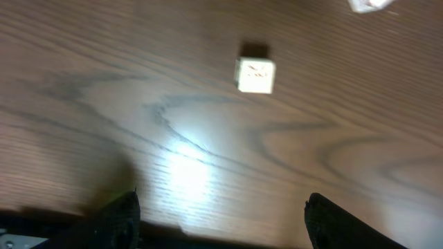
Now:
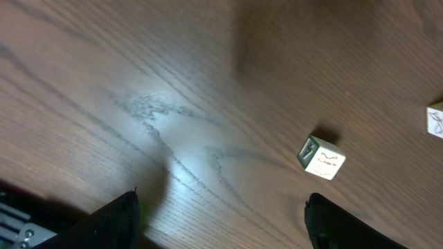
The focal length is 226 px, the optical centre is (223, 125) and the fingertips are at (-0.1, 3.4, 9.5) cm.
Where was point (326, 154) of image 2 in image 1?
[254, 66]
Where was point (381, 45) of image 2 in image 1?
out of view
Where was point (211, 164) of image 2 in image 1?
[157, 122]
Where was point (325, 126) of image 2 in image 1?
[250, 43]
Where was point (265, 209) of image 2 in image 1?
[230, 151]
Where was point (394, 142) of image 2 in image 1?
[326, 36]
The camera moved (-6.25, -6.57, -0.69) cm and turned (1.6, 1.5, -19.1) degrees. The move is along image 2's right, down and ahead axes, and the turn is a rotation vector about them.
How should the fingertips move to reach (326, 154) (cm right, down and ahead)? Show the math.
In image 1: (254, 66)
Lens distortion: small
Corrected for the turn = (254, 66) rotated by (-1.6, -1.5, 19.1) degrees = (264, 85)
Parallax in y = 85 - 154 = -69 px
Pixels from centre = 85 - 125 = -40 px
Depth = (focal length * move down - pixels from centre * move ahead) / parallax = (226 * (-6.57) - (-40) * (-0.69)) / (-69) = (-1484.82 - 27.6) / (-69) = -1512.42 / (-69) = 21.9 cm
Right of the camera ~ 10.2 cm
Down from the camera ~ 2.9 cm
Offset = (right, down, depth) - fingertips = (10.2, 2.9, 21.9) - (-0.1, 3.4, 9.5) = (10.3, -0.5, 12.4) cm
Between the fingers? no
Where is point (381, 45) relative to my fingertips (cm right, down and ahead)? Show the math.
In image 1: out of view, so can't triangulate
Depth by eye ~ 21.1 cm
Right of the camera ~ 15.0 cm
Down from the camera ~ -7.6 cm
Offset = (right, down, depth) - fingertips = (15.0, -7.6, 21.1) - (-0.1, 3.4, 9.5) = (15.1, -11.0, 11.6) cm
Between the fingers? no
